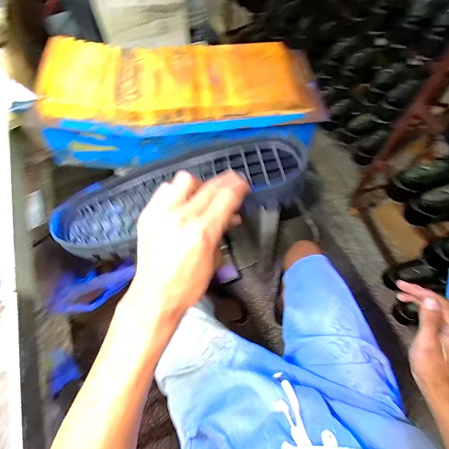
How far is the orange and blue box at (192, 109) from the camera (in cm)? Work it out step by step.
Edge pixels: (29, 111), (326, 119)
Real size ≈ 46.5 cm
Size in the image = √((326 − 29)² + (119 − 111)²) = 297 px
Focal length ≈ 290 px
Distance from the camera = focal length × real size / size in the image = 290 × 46.5 / 297 = 45.4 cm
